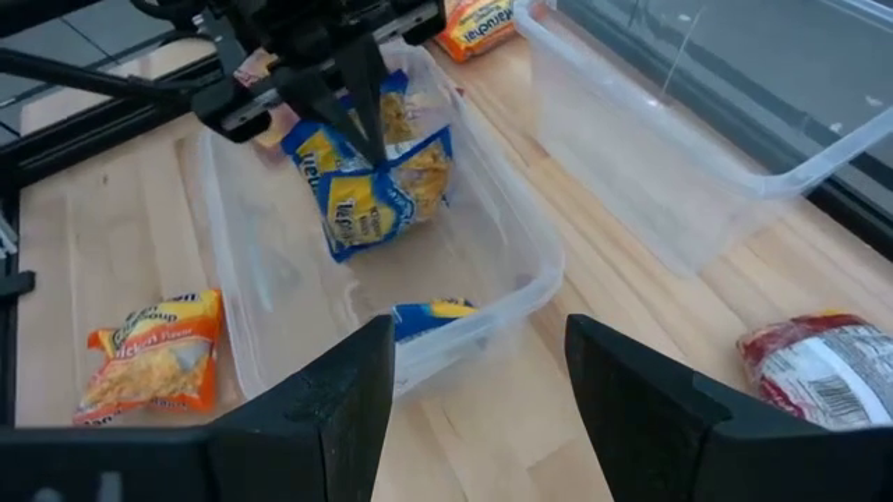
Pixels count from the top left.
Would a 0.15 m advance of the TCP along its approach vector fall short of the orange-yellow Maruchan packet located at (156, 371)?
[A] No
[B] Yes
[B] Yes
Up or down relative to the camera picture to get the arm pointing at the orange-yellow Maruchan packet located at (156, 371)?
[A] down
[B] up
[A] down
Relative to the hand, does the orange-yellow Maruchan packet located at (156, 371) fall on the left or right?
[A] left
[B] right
[A] left
